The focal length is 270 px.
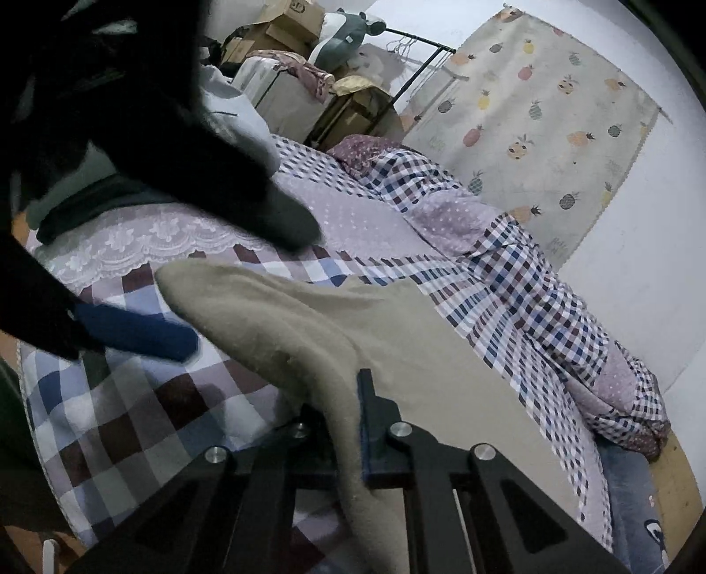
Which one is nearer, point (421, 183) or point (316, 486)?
point (316, 486)

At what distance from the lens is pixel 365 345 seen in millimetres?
218

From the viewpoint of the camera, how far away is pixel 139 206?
180mm

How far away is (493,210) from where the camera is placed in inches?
32.56

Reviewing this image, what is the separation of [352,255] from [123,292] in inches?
11.94

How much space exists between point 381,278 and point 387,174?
634 millimetres

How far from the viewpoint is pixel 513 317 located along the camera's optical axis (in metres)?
0.759

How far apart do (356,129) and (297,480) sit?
1.526 m

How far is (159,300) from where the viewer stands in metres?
0.147

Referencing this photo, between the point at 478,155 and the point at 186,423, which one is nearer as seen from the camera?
the point at 186,423

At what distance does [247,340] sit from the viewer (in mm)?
84

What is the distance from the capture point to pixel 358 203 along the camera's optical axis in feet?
2.116

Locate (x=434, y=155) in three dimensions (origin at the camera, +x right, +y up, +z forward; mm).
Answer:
(463, 815, 1257)

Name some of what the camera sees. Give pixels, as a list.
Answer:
- lace strip [146, 243]

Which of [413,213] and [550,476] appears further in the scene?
[413,213]

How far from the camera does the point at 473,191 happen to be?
119.2 centimetres

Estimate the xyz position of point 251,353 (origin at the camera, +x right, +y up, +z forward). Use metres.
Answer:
(-0.032, -0.016, 0.084)

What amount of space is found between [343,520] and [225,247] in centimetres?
21.6
